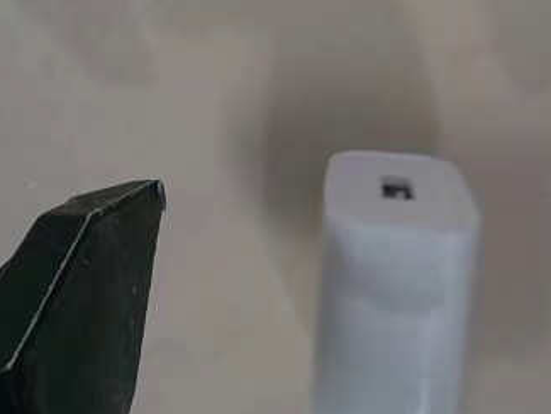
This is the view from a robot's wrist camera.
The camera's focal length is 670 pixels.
please estimate depth for the point at (282, 143)
(Unit: mm) No need to be exact. Reply in plain English. In camera coordinates, the point at (282, 143) has a depth of 128 mm.
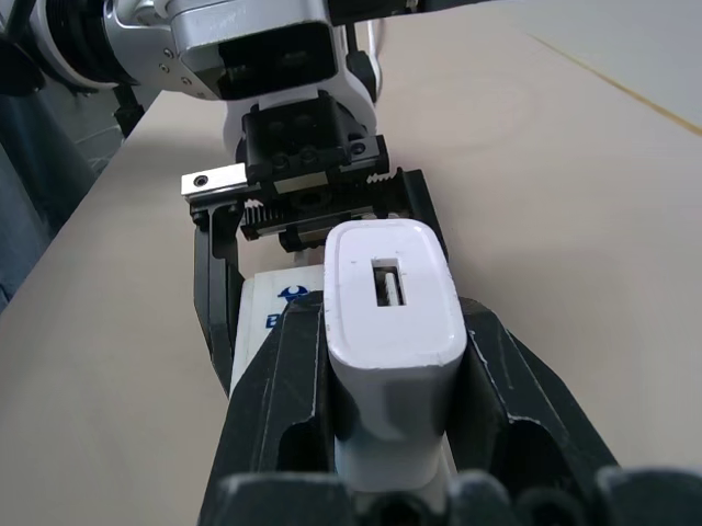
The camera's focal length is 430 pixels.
please estimate depth for the white charger located at (393, 328)
(Unit: mm) No need to be exact. Reply in plain English. In camera coordinates, the white charger located at (393, 328) has a depth of 69 mm.
